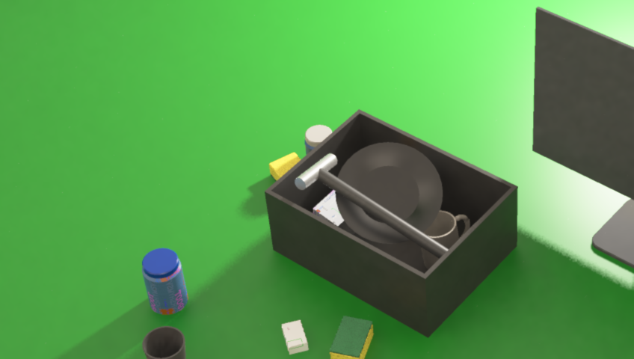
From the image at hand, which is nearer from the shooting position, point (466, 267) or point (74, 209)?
point (466, 267)

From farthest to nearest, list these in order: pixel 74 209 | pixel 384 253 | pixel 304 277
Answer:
pixel 74 209 → pixel 304 277 → pixel 384 253

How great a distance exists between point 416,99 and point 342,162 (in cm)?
33.4

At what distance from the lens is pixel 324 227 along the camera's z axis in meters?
2.953

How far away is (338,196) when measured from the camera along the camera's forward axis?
9.927 ft

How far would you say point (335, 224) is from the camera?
3.050m

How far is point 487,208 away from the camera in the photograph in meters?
3.071

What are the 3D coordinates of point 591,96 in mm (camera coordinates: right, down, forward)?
(529, -161, 2937)

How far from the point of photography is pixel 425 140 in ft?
10.971

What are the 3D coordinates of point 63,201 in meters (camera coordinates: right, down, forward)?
(-0.550, 0.048, 3.298)

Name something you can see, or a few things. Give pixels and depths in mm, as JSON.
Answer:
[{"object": "sponge", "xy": [352, 339], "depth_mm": 2902}, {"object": "hammer", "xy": [365, 203], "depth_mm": 2984}]

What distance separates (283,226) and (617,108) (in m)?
0.699

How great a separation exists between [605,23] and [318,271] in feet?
3.323

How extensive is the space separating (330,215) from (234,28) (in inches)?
31.38

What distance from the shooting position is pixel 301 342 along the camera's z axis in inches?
115.23

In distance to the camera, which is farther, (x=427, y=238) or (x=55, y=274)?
(x=55, y=274)

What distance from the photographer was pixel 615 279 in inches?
118.45

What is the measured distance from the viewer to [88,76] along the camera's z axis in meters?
3.598
